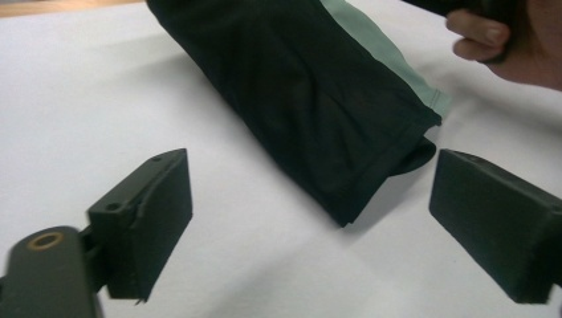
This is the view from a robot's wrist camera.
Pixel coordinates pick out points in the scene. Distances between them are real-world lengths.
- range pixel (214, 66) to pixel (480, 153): 22.1 cm
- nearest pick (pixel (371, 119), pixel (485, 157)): pixel (371, 119)
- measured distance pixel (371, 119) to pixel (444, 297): 11.1 cm
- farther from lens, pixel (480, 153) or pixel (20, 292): pixel (480, 153)
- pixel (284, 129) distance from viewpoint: 18.3 cm
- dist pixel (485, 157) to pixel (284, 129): 17.0 cm
